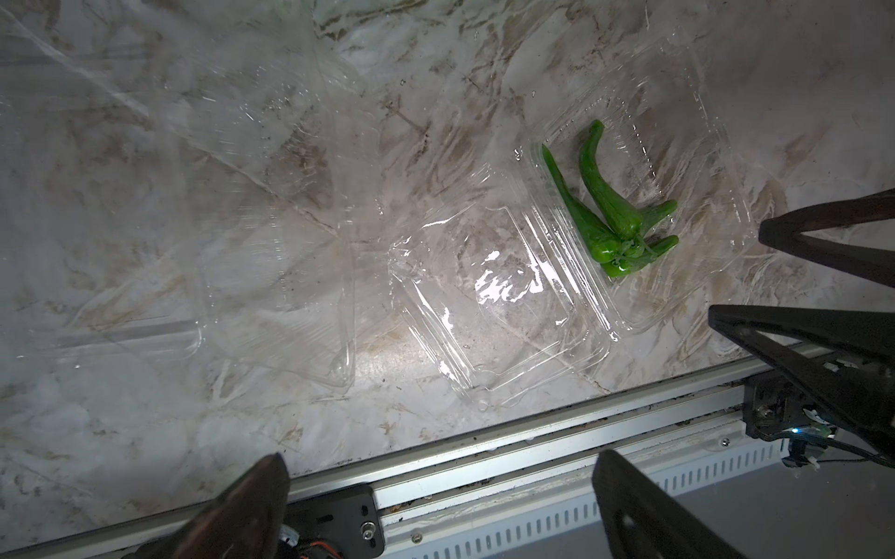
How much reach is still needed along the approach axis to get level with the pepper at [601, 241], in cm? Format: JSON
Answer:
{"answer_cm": 17.9}
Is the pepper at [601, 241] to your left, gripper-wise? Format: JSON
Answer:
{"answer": false}
